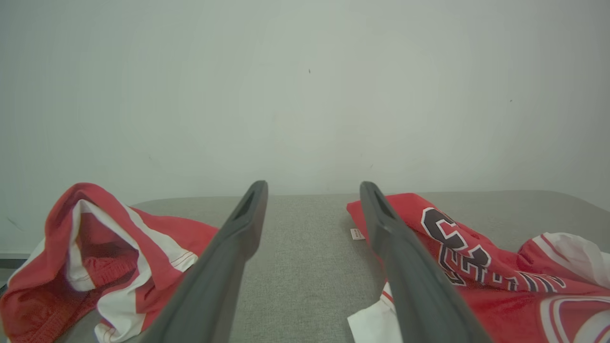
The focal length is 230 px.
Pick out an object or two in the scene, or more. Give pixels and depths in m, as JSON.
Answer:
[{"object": "bunched garment", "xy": [95, 248], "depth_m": 0.236}, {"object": "jersey", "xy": [476, 266], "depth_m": 0.244}]

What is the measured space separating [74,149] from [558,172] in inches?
56.83

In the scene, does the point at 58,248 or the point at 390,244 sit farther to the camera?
the point at 58,248

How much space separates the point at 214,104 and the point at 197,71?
8.2 centimetres

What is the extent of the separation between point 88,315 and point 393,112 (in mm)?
684

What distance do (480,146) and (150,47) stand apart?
90.2cm

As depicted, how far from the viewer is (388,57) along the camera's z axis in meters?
0.56

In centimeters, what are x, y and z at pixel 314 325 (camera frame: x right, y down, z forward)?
(1.0, 14.3, 22.7)

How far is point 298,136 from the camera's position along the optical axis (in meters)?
0.61

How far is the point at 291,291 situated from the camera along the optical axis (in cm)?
26.2

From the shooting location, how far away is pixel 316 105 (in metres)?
0.59

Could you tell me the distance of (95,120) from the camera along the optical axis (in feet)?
1.82

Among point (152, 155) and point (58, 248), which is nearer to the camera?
point (58, 248)

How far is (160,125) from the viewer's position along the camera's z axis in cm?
57.4

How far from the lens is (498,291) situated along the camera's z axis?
0.24 m

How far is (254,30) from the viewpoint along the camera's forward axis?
0.52 metres

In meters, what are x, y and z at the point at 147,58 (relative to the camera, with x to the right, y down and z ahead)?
(-0.362, -0.288, 0.518)

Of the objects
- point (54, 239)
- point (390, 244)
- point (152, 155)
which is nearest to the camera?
point (390, 244)
